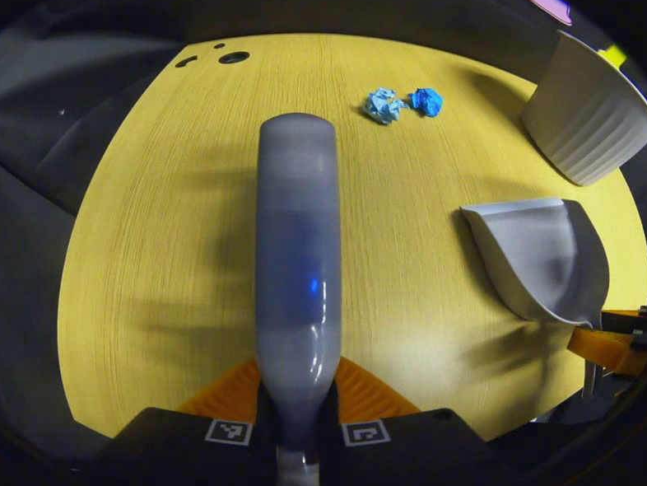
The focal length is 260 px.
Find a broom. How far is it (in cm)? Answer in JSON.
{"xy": [298, 257], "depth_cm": 10.7}
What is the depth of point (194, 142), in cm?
25.1
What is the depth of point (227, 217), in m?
0.215
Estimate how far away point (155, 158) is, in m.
0.245
